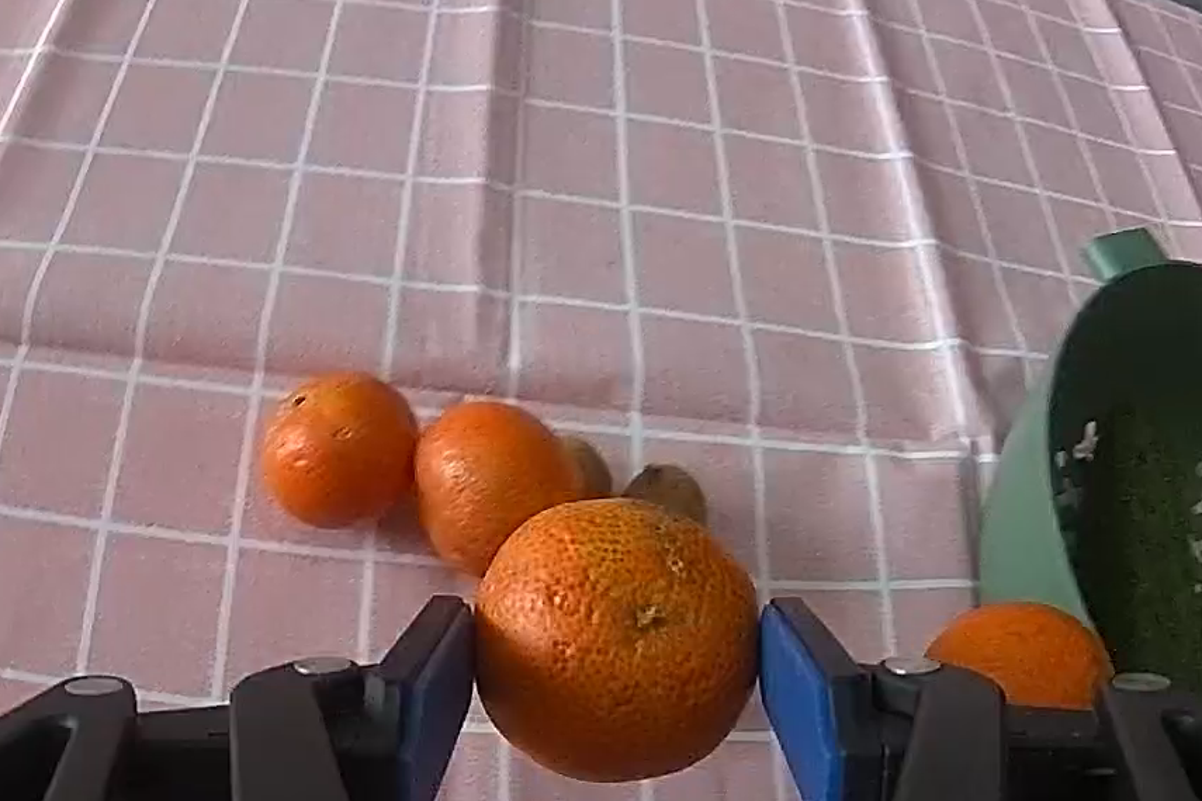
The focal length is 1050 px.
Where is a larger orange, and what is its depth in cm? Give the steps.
Position in the image: (617, 617)
Edge pixels: (616, 499), (616, 780)
Apparent span = 780 - 499 = 281 px
Physical span ~ 4.0 cm
Depth = focal length * physical span / apparent span = 1050 * 4.0 / 281 = 14.9 cm
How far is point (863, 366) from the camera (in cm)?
36.1
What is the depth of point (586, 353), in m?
0.330
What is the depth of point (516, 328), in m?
0.330
